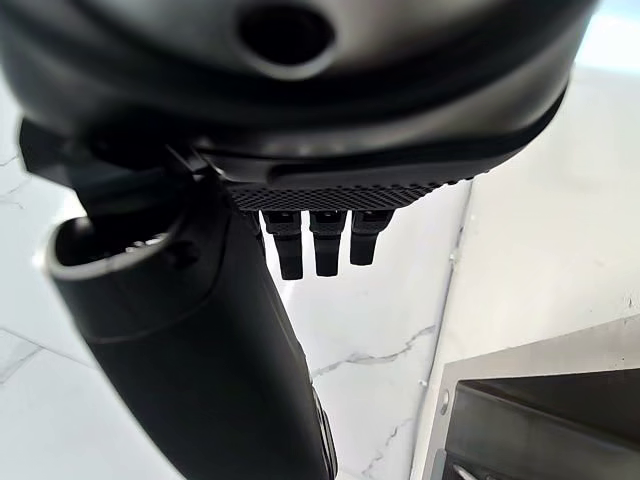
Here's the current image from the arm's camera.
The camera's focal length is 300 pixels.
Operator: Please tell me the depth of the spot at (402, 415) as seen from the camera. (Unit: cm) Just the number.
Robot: 42
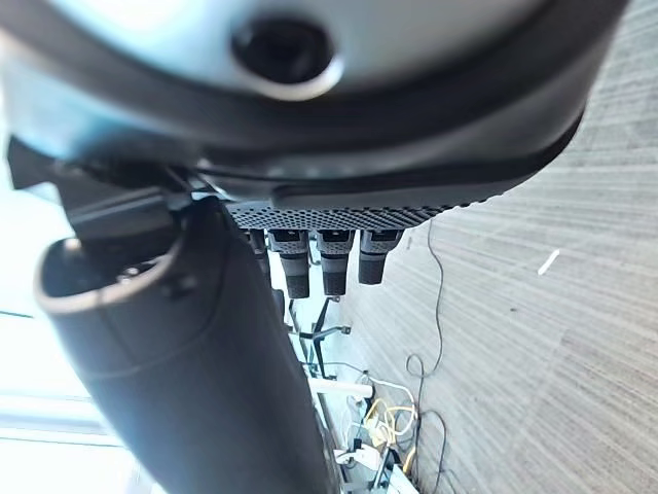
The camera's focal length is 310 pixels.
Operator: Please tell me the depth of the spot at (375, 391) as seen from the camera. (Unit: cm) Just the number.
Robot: 147
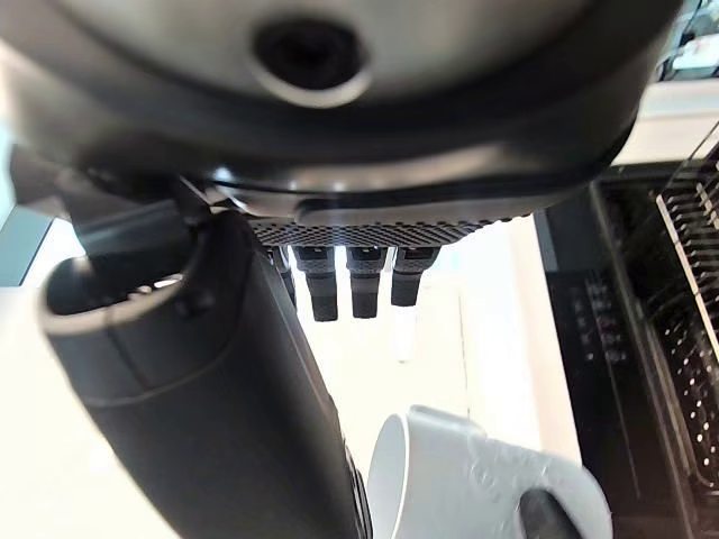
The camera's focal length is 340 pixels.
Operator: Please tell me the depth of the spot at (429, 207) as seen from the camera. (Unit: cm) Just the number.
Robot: 7
